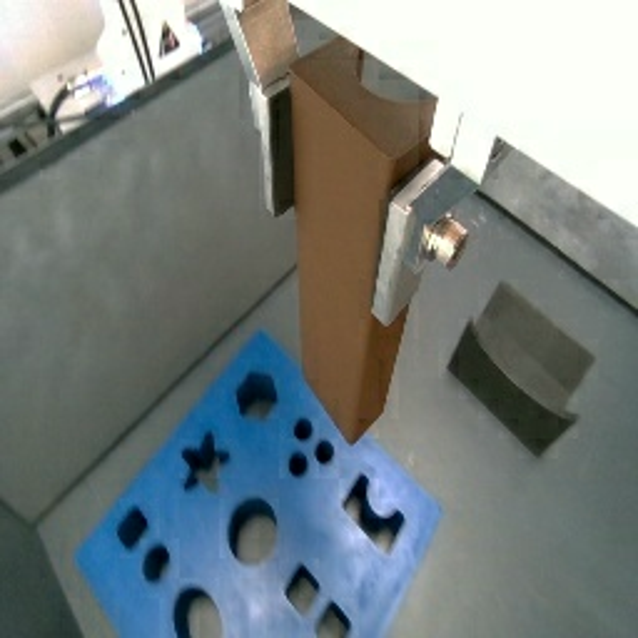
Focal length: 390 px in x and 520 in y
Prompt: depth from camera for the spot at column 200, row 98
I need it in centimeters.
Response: 43.9 cm

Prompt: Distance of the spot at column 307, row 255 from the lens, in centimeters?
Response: 17.1 cm

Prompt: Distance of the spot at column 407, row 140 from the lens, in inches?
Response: 4.3 in

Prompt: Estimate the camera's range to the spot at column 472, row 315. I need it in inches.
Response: 19.7 in

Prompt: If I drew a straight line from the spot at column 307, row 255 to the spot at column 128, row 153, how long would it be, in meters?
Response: 0.320 m

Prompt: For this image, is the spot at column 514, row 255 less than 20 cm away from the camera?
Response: no

